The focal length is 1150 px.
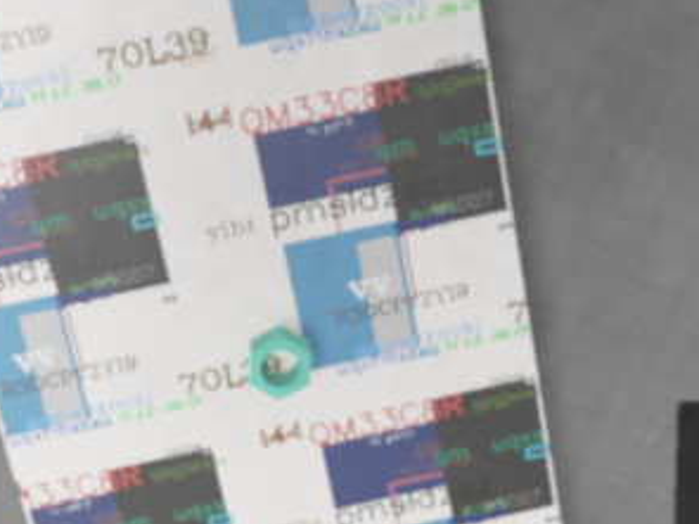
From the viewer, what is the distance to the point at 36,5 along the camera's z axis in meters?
0.219

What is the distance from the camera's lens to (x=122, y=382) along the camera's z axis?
250 mm

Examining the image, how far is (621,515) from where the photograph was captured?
0.296 meters

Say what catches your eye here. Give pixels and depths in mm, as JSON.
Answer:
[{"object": "nut", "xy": [278, 380], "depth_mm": 250}, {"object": "book", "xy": [219, 216], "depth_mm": 239}]

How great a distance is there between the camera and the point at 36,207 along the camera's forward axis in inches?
9.20

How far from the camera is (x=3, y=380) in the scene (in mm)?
246
